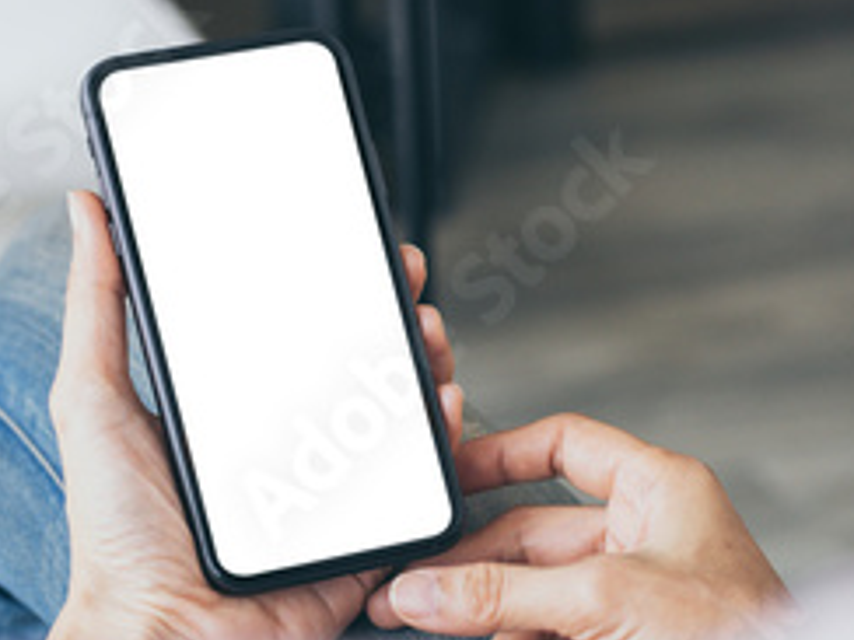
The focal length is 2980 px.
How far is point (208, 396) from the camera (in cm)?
81.9
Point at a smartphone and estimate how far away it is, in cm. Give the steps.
Pixel: (271, 309)
Opposite edges: (201, 50), (348, 568)
Apparent size = √((348 − 201)² + (568 − 50)²) = 538 px
True size ≈ 15.0 cm
Distance from the camera = focal length × true size ÷ apparent size = 2980 × 15.0 ÷ 538 = 83.1 cm
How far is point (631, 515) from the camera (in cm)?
82.7
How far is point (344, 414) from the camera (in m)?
0.828
